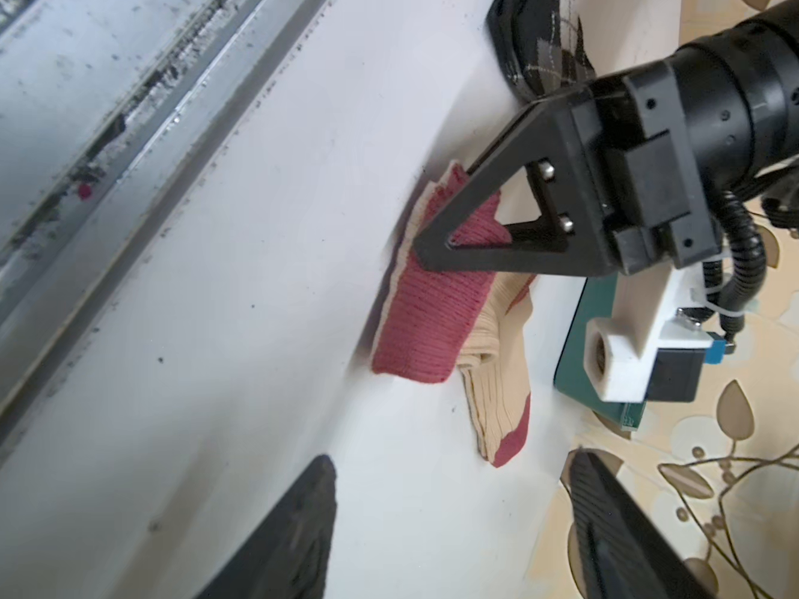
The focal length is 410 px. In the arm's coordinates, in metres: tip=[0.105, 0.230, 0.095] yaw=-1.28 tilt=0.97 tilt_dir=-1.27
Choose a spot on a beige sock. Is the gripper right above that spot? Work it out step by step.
Beige sock: at (507, 315)
Where the gripper would land: (239, 334)
Error right in the image ≈ 0.171 m
Error up in the image ≈ -0.086 m (as if seen from straight overhead; perspective puts the point's pixel above the landing spot)
Image right, in the arm's axes = (cos(yaw), sin(yaw)) = (cos(-1.28), sin(-1.28)) = (0.287, -0.958)
Image up, in the arm's axes = (-sin(yaw), cos(yaw)) = (0.958, 0.287)
Move = error right × image right + error up × image up = 0.171 × (0.287, -0.958) + (-0.086) × (0.958, 0.287) = (-0.033, -0.189) m
New position = tip + move = (0.105, 0.230) + (-0.033, -0.189) = (0.072, 0.041) m
Length of the move = √((-0.033)² + (-0.189)²) = 0.192 m
Lined up (within 0.02 m)? 0.192 ≥ 0.02, so no
